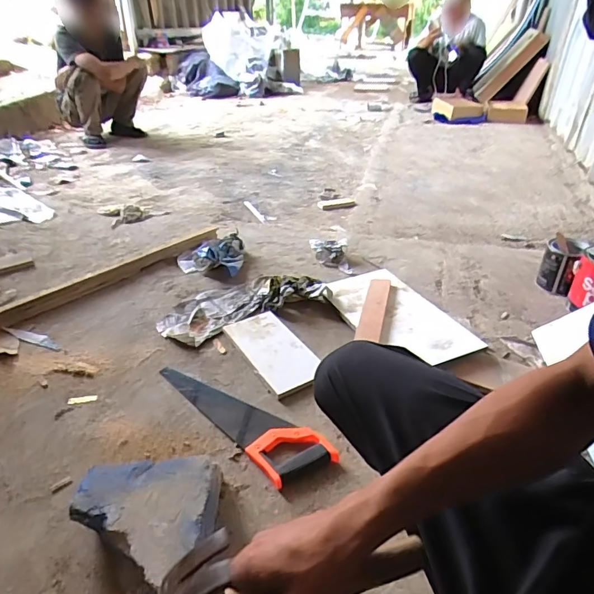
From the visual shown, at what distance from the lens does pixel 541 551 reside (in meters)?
0.403

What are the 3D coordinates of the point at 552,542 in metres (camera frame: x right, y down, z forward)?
(0.229, 0.220, 0.402)

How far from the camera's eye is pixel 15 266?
4.456 feet

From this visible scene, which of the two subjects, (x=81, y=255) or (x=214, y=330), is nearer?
(x=214, y=330)

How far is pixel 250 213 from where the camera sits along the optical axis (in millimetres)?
1797

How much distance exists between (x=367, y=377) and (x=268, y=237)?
42.20 inches

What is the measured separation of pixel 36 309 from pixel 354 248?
3.065 feet

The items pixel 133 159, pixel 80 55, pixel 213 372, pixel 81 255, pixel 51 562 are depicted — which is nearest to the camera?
pixel 51 562

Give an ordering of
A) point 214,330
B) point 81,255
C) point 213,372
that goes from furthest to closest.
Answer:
point 81,255
point 214,330
point 213,372

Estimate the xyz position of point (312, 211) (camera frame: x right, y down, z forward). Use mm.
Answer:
(64, -354, 1865)

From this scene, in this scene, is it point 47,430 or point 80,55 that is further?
point 80,55

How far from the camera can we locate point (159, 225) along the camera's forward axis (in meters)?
1.622

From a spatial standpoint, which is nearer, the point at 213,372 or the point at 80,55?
the point at 213,372

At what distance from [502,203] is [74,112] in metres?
2.139

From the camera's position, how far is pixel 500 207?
1.934 metres

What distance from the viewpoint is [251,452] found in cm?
80.4

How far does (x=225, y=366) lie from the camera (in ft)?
3.306

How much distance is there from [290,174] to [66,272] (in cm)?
132.3

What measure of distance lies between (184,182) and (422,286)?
133.3 cm

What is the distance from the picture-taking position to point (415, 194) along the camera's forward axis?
2.082 metres

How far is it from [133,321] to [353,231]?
0.854 meters

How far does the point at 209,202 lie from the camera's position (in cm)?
191.4

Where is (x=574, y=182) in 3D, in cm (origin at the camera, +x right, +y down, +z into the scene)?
(138.3, -56.9, 223.6)
